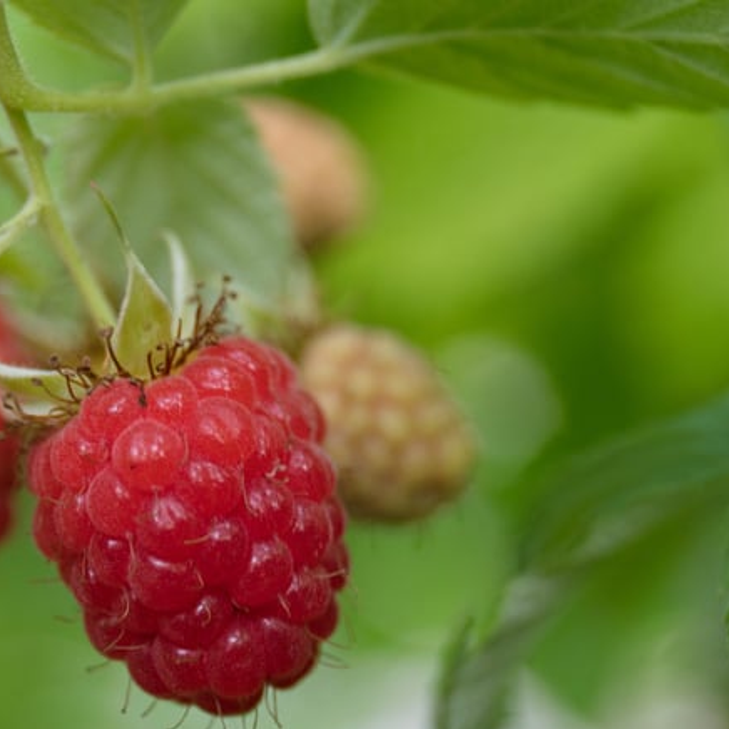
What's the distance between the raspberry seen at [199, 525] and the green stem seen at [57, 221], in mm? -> 22
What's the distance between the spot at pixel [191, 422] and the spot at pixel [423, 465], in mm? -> 46
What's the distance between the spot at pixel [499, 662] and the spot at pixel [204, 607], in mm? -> 46
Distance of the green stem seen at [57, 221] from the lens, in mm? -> 166
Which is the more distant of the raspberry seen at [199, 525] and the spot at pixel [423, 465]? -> spot at pixel [423, 465]
